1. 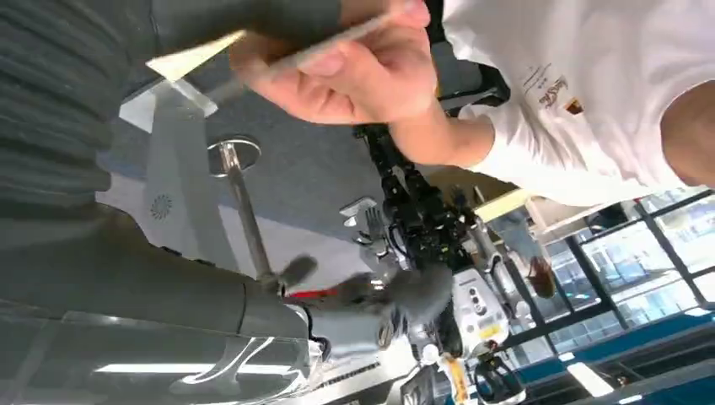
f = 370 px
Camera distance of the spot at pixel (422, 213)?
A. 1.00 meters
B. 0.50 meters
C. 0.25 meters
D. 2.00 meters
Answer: D
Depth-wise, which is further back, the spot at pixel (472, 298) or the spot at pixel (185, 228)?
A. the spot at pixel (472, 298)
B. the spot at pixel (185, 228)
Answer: A
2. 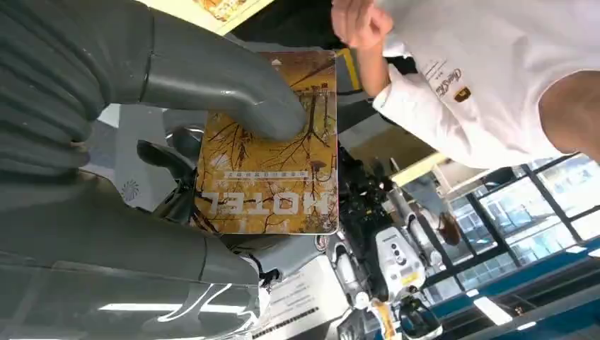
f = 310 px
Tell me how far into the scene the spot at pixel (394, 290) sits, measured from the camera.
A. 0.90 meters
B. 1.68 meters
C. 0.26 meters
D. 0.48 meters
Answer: B
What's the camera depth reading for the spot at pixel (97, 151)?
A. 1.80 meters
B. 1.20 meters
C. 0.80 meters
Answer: A
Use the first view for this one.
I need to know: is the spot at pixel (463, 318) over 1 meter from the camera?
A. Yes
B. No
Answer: A
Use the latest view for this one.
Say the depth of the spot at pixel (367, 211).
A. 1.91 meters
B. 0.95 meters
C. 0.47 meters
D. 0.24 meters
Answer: A
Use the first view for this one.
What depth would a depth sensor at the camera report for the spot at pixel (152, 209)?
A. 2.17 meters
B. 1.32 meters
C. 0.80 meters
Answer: B
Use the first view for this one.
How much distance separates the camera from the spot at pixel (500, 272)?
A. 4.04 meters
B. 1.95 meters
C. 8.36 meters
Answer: B
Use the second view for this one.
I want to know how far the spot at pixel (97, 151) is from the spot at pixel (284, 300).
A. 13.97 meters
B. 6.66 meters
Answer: B
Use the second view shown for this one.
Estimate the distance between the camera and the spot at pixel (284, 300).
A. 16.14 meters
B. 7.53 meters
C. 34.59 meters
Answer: B
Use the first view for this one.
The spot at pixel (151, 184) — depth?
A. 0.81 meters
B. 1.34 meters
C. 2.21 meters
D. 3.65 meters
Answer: B
